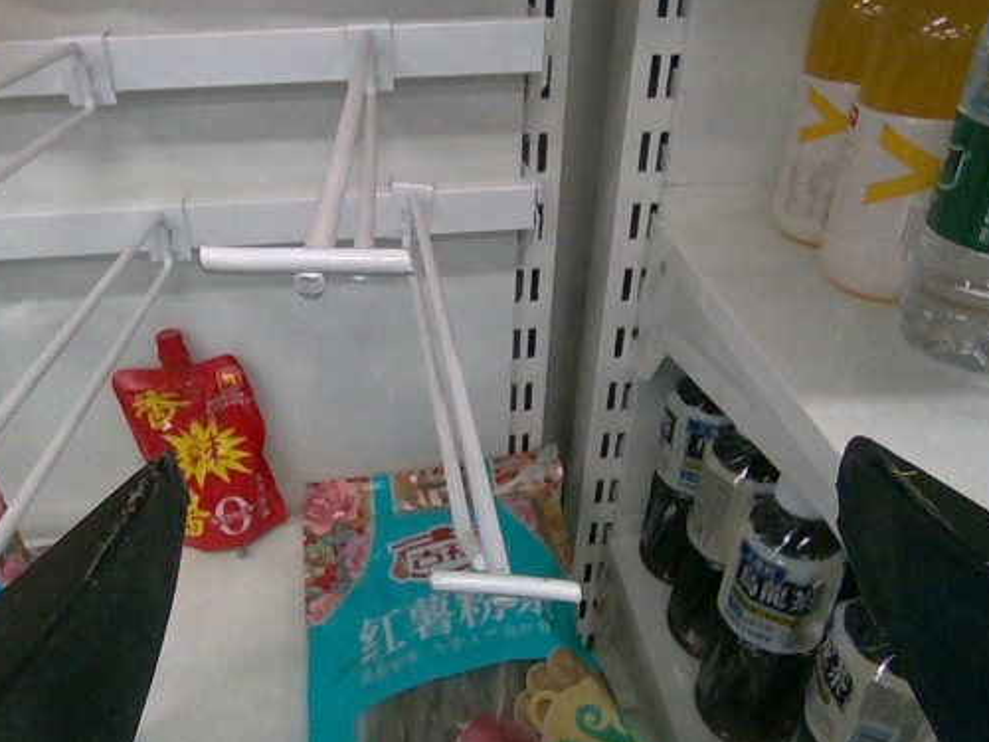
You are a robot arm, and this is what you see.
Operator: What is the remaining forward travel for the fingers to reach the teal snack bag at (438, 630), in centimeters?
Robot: 24.7
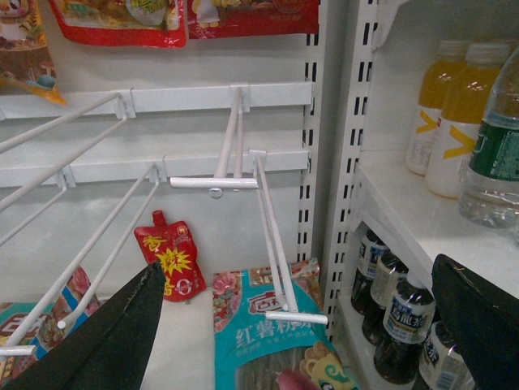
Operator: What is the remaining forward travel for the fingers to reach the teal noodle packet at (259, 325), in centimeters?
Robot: 26.4
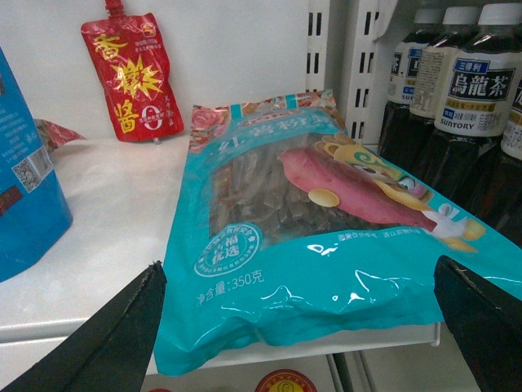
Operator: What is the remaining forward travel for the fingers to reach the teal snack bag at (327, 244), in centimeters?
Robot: 6.4
